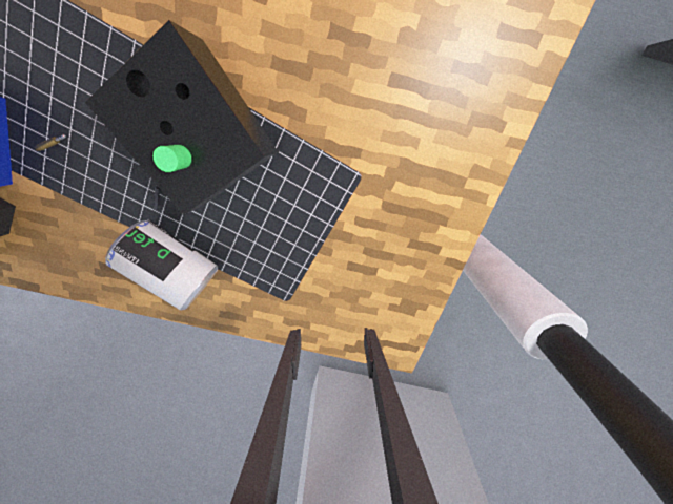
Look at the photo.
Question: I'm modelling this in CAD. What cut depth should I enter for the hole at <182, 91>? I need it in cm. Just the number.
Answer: 2

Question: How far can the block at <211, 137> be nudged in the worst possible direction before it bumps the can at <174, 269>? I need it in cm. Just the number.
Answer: 6

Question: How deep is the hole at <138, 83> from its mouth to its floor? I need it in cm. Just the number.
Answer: 1

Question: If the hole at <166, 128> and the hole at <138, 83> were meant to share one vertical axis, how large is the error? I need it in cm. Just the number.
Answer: 4

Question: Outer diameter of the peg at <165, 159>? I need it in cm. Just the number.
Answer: 2

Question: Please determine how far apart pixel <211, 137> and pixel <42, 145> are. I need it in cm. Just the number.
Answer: 25

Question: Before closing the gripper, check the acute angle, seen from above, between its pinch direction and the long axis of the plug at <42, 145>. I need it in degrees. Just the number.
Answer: 19

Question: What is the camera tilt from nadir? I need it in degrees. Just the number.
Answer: 24

